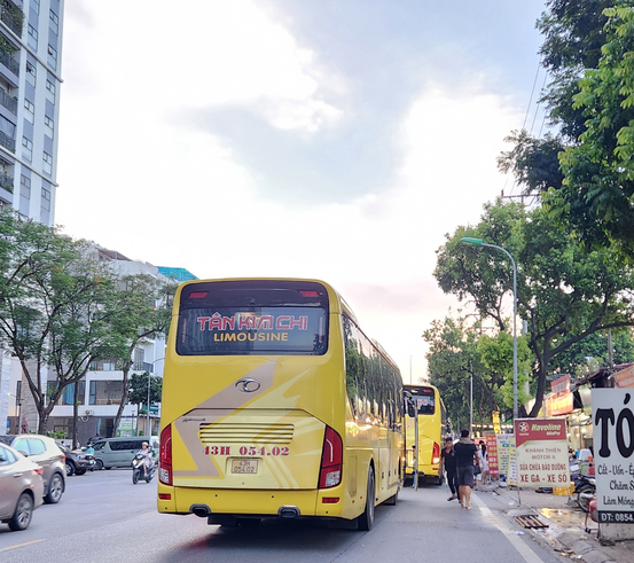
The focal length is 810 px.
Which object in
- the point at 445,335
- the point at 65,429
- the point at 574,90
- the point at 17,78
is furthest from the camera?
the point at 65,429

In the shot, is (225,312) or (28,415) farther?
(28,415)

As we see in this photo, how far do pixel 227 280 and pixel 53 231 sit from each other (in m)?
24.5

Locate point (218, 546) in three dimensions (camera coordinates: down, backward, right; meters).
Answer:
(3.29, -9.99, -1.22)

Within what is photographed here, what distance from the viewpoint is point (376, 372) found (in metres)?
14.1

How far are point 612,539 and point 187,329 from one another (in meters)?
6.35

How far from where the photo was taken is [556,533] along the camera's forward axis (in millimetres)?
12788

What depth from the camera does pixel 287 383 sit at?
9.76 metres

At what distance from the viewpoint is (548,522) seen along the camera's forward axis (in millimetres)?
14397

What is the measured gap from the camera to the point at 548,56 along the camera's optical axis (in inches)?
660

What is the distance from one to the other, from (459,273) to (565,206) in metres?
26.5

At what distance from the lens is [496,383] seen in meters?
60.3

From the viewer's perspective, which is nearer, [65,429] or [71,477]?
[71,477]

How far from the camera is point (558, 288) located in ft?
109

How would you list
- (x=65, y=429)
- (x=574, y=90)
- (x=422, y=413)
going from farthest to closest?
(x=65, y=429) → (x=422, y=413) → (x=574, y=90)

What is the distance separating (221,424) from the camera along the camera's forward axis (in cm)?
980

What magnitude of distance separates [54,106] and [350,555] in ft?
162

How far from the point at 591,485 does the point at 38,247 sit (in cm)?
2312

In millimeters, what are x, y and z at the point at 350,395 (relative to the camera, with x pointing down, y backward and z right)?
(1469, -10485, 429)

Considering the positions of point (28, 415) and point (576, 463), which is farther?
point (28, 415)

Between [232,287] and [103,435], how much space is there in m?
70.3

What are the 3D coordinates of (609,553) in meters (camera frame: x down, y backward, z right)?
(3.37, -10.08, 3.63)

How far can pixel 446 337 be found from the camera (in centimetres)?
5815
